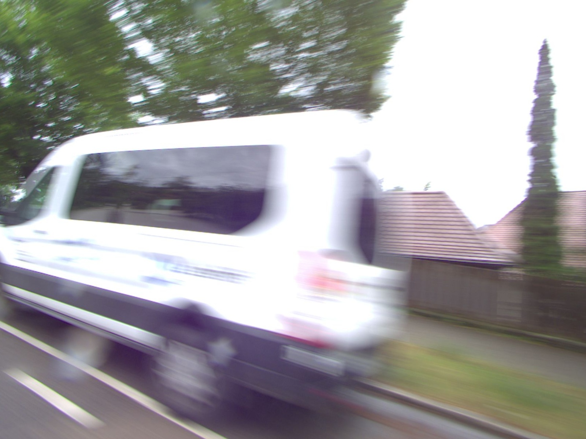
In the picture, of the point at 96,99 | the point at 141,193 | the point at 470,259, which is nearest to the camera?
the point at 141,193

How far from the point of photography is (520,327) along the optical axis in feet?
23.4

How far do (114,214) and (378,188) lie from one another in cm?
259

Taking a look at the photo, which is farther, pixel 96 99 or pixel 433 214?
pixel 433 214

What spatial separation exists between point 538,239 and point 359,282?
6.37m

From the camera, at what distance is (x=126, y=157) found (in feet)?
12.4

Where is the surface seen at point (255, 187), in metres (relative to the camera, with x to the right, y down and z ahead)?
(-0.49, -0.41, 4.81)

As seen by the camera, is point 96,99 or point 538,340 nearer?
point 96,99

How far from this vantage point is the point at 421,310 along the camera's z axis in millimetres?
8013

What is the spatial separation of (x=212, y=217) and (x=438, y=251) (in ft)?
24.4

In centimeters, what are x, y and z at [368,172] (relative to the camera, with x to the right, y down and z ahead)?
(64, -38, 308)

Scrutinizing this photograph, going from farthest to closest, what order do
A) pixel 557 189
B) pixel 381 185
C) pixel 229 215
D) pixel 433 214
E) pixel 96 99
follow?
1. pixel 433 214
2. pixel 557 189
3. pixel 96 99
4. pixel 381 185
5. pixel 229 215

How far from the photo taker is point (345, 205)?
2694mm

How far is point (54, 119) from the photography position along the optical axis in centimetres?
934

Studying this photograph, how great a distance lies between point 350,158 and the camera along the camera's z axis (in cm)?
265

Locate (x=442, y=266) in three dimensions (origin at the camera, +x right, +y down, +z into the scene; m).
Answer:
(3.29, 0.99, 7.94)

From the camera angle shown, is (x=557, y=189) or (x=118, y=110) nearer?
(x=118, y=110)

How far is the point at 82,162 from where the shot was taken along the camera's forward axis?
4.21 metres

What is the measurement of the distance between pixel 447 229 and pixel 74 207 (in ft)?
27.6

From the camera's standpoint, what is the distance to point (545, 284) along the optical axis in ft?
22.9

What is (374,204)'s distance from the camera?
121 inches

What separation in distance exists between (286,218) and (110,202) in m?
2.15

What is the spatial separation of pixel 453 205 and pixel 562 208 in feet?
9.49
